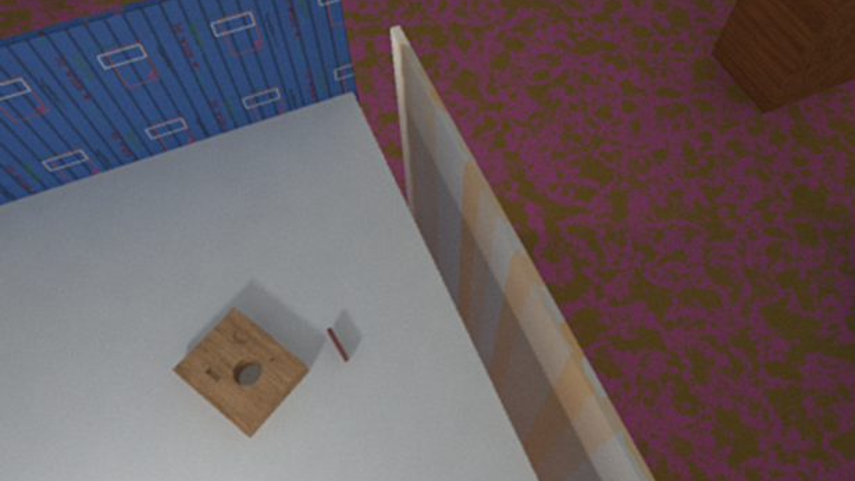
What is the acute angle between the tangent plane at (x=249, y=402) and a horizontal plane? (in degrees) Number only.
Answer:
0
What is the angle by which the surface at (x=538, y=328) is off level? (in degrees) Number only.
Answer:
90
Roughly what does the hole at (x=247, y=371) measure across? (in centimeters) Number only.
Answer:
5.0
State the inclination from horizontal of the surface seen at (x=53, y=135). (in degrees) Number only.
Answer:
90
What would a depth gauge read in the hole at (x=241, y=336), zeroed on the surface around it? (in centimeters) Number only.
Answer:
0.6
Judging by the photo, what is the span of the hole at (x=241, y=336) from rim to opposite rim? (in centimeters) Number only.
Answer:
3.1
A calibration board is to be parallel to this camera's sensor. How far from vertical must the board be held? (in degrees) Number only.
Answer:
61
